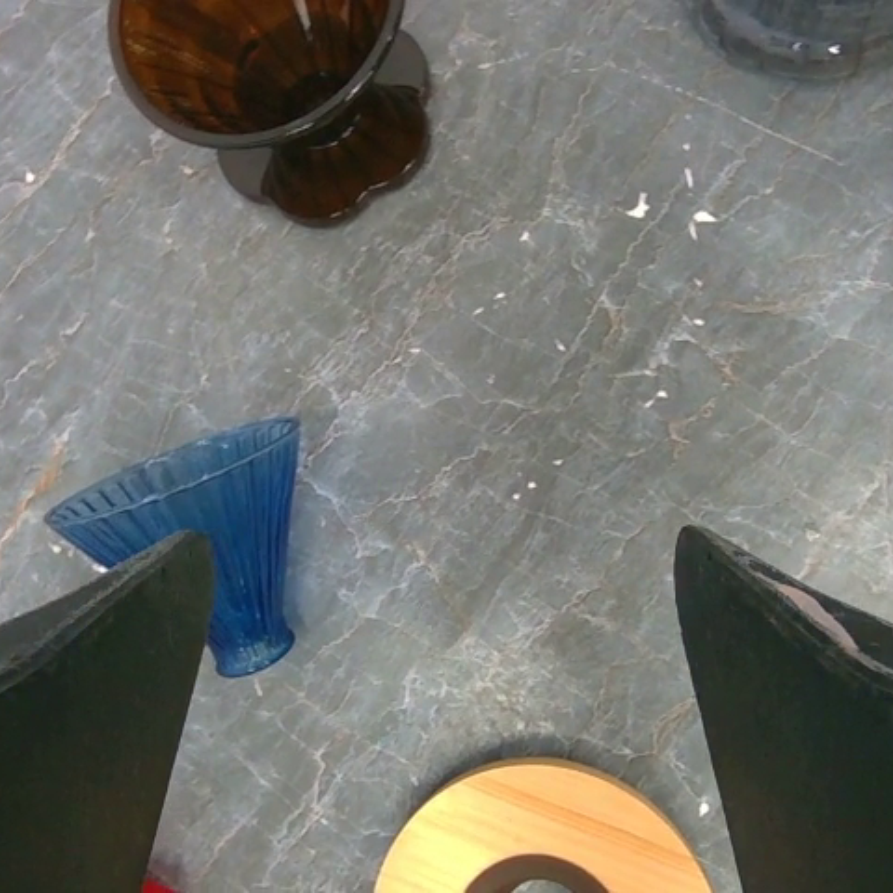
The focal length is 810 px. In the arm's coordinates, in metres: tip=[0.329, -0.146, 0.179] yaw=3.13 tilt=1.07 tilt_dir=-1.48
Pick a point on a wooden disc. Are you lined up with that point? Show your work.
Wooden disc: at (538, 817)
Spot straight below the gripper: (527, 570)
Error right in the image ≈ 0.004 m
Error up in the image ≈ -0.084 m
Image right, in the arm's axes = (cos(yaw), sin(yaw)) = (cos(3.13), sin(3.13)) = (-1.000, 0.012)
Image up, in the arm's axes = (-sin(yaw), cos(yaw)) = (-0.012, -1.000)
Move = error right × image right + error up × image up = 0.004 × (-1.000, 0.012) + (-0.084) × (-0.012, -1.000) = (-0.003, 0.084) m
Target = tip + move = (0.329, -0.146) + (-0.003, 0.084) = (0.326, -0.062) m
Distance to move = √((-0.003)² + 0.084²) = 0.084 m
Lined up (within 0.02 m)? 0.084 ≥ 0.02, so no
